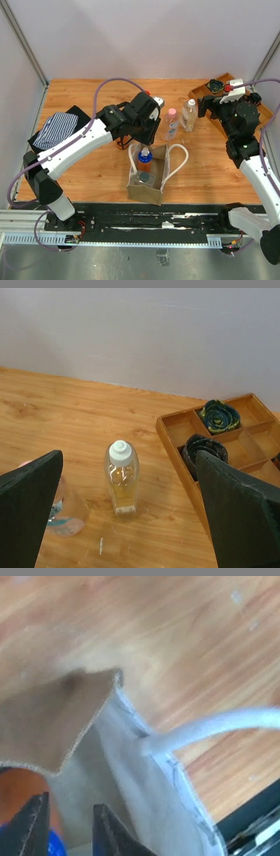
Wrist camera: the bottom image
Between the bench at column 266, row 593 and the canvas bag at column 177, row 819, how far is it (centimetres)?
25.0 cm
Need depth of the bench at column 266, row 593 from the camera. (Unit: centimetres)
45.3 cm
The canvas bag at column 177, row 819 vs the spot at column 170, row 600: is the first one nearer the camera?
yes
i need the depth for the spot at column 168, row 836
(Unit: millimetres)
346 mm
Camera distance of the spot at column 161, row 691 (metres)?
0.424 m
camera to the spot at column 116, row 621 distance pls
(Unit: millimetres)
406 mm
